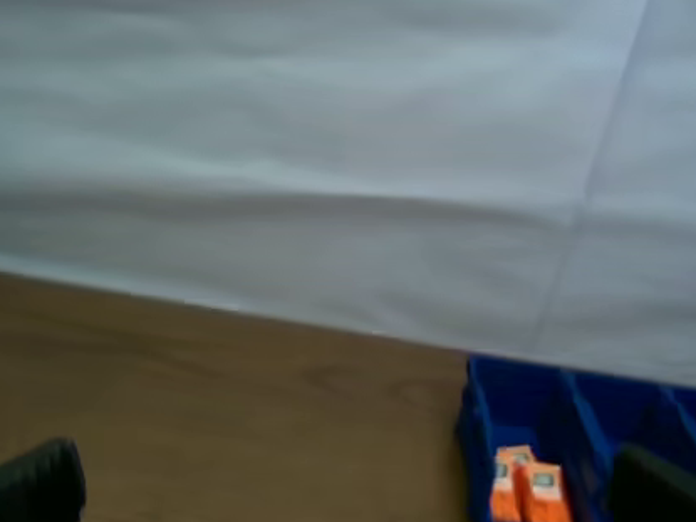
The depth of the spot at pixel column 492, row 57 is 21.7 inches.
From the lens, the spot at pixel column 24, row 361 is about 22.0 inches away.
In this image, the depth of the spot at pixel column 527, row 37 is roughly 21.4 inches.
The distance from the camera to the spot at pixel column 133, row 250 minus the distance to the spot at pixel column 555, row 378 comes out to 5.5 inches.
Along the camera's viewing axis, the spot at pixel column 611, row 113 is 22.1 inches out.
The estimated depth of the spot at pixel column 279, row 111 from the camera is 23.3 inches.
